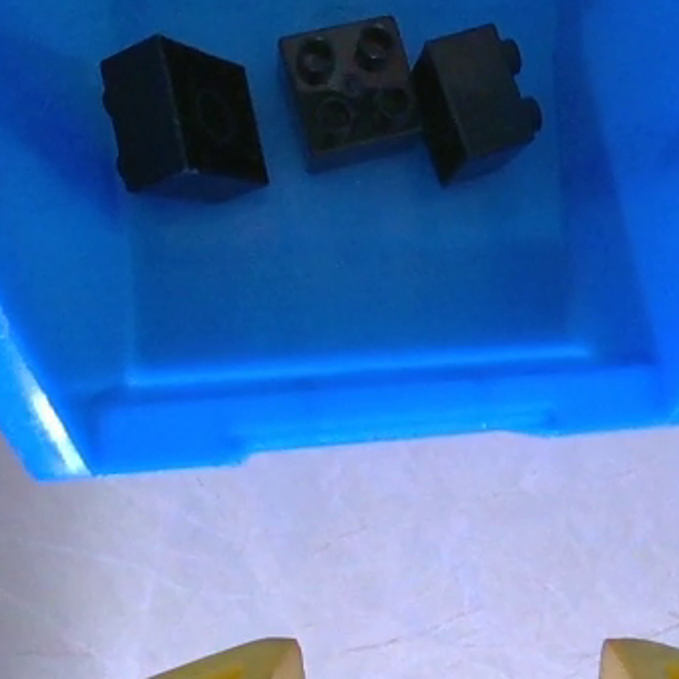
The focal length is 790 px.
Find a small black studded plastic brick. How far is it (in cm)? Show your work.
Pixel: (177, 101)
Endpoints: (116, 134), (252, 104)
Size in pixels = √((252 − 116)² + (134 − 104)²) = 139 px
True size ≈ 3.5 cm
Depth = focal length × true size ÷ size in pixels = 790 × 3.5 ÷ 139 = 19.9 cm
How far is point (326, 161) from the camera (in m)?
0.212
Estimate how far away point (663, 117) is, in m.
0.179
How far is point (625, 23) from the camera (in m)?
0.194
